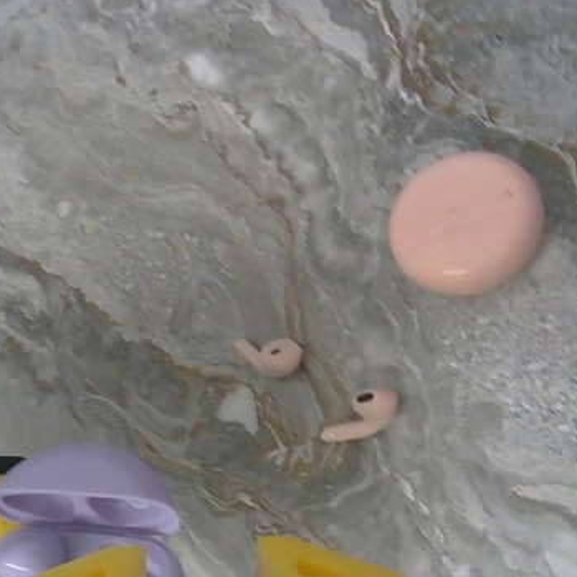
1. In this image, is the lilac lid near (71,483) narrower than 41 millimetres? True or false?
true
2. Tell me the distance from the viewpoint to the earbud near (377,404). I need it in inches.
8.7 inches
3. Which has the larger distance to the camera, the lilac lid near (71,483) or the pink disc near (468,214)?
the pink disc
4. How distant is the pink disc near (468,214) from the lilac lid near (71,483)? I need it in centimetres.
14.9 centimetres
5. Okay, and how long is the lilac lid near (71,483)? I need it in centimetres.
4.0 centimetres
